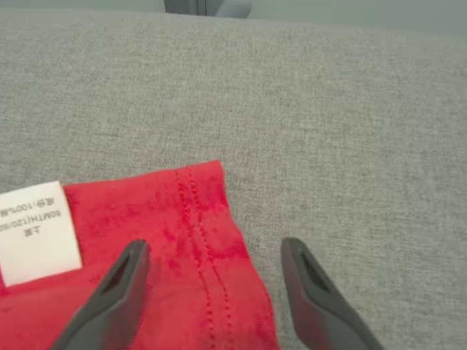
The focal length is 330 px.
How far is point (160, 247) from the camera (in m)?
0.132
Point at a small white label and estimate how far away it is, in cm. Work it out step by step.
Location: (27, 212)
Endpoints: (22, 189), (44, 276)
Size in pixels = √((44 − 22)² + (276 − 189)²) = 90 px
Actual size ≈ 3.5 cm
Distance from the camera = focal length × actual size / size in pixels = 330 × 3.5 / 90 = 12.8 cm
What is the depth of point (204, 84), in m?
0.185
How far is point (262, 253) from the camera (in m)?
0.138
